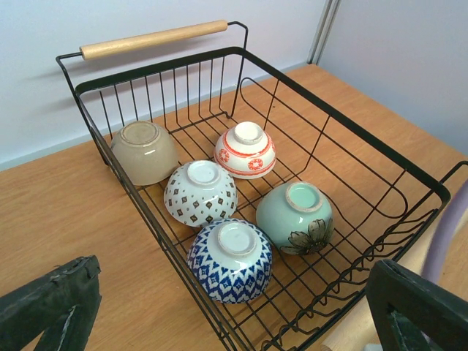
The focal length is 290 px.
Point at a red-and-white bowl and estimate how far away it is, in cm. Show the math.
Pixel: (244, 150)
Endpoints: (225, 131), (266, 172)
Size in pixels = √((266 - 225)² + (172 - 131)²) = 58 px
Actual size ≈ 10.0 cm
Depth = focal length · actual size / size in pixels = 290 · 10.0 / 58 = 50.0 cm
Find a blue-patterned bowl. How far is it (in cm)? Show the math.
Pixel: (229, 254)
Endpoints: (210, 225), (255, 296)
Size in pixels = √((255 - 210)² + (296 - 225)²) = 84 px
Actual size ≈ 10.4 cm
Depth = focal length · actual size / size in pixels = 290 · 10.4 / 84 = 35.9 cm
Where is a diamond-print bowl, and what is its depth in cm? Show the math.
Pixel: (200, 193)
Endpoints: (165, 205), (233, 181)
Size in pixels = √((233 - 165)² + (205 - 181)²) = 72 px
Actual size ≈ 10.9 cm
Depth = focal length · actual size / size in pixels = 290 · 10.9 / 72 = 43.9 cm
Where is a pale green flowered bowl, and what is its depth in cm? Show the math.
Pixel: (295, 216)
Endpoints: (270, 191), (325, 246)
Size in pixels = √((325 - 270)² + (246 - 191)²) = 78 px
Actual size ≈ 11.1 cm
Depth = focal length · actual size / size in pixels = 290 · 11.1 / 78 = 41.3 cm
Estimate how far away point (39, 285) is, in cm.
6.9
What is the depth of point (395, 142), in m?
0.645
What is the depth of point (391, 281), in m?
0.080
